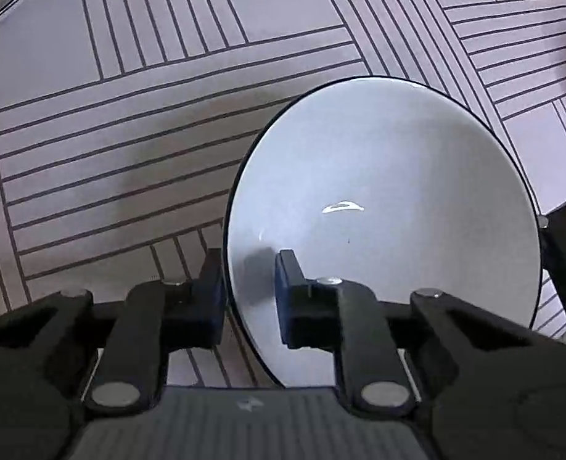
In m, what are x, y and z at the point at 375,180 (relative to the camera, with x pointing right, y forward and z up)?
(0.035, 0.172, 0.018)

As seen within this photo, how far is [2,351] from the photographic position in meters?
0.067

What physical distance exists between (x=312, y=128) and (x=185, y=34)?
0.305 ft

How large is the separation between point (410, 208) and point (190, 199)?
89 millimetres

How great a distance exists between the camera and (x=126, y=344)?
0.249 feet

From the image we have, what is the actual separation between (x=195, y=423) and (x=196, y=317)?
36mm

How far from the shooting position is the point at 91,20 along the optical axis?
0.189 metres

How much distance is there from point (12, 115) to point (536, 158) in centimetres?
27.8

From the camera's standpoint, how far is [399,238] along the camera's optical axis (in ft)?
0.573

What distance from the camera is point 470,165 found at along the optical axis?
0.538 ft

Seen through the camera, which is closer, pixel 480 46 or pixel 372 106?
pixel 372 106

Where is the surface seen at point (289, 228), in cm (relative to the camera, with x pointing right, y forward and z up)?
(0.2, 16.2, 0.1)

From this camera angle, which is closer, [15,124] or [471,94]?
[15,124]

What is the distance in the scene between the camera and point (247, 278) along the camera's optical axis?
142 millimetres

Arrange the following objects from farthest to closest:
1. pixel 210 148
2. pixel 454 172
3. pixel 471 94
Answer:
pixel 471 94 → pixel 210 148 → pixel 454 172

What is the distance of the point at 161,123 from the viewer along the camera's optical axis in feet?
0.625

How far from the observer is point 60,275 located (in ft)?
0.557

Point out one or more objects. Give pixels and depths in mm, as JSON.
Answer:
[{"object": "counter", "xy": [266, 2], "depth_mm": 214}, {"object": "wide bowl", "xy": [389, 217], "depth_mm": 175}]
